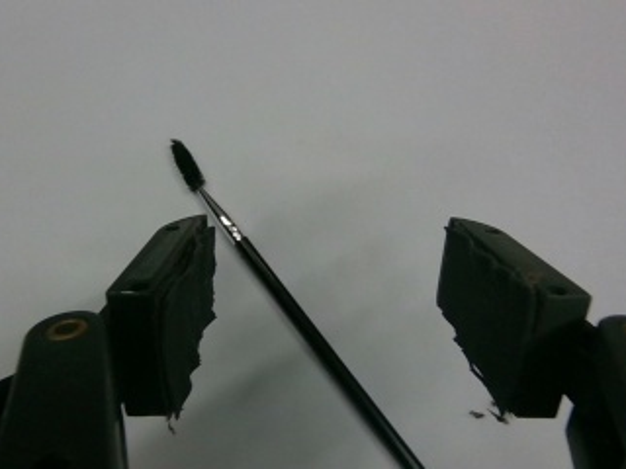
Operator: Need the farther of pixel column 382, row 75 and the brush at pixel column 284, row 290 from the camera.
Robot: pixel column 382, row 75
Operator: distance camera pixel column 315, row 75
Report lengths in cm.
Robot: 21.1 centimetres
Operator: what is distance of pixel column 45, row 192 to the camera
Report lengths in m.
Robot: 0.167 metres
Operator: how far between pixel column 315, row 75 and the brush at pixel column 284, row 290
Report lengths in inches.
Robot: 4.4 inches
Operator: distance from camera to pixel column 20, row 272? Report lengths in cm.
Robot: 15.2 centimetres
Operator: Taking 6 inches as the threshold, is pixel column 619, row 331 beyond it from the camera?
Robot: nope
